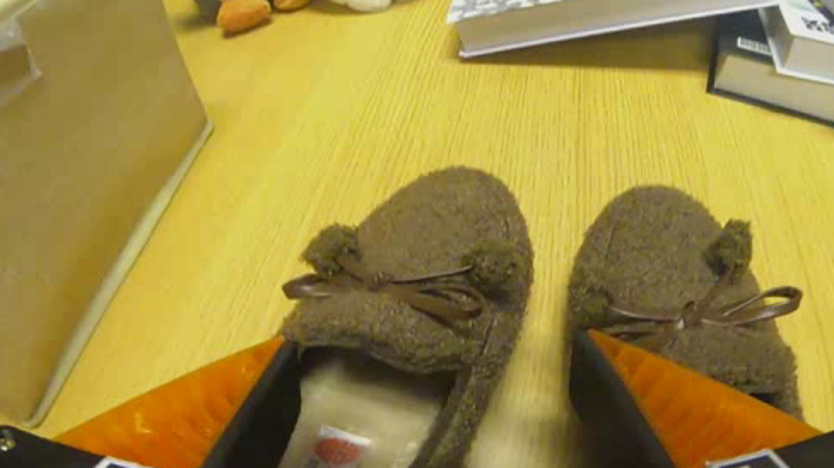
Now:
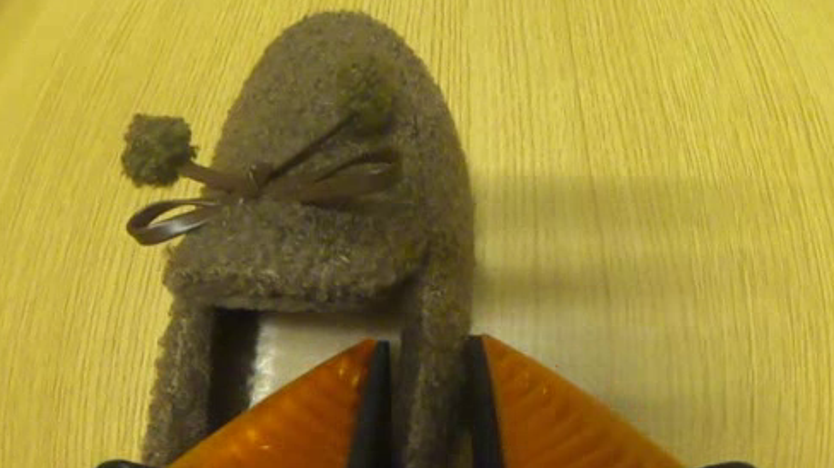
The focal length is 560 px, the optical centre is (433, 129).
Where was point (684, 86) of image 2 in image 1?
out of view
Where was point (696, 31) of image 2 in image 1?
out of view
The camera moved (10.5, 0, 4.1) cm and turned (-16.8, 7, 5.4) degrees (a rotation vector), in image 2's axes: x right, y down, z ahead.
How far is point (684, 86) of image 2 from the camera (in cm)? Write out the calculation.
Match in image 1: out of view, so can't triangulate
Estimated depth ≈ 23.7 cm
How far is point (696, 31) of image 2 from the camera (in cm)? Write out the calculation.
Match in image 1: out of view, so can't triangulate
Estimated depth ≈ 25.2 cm
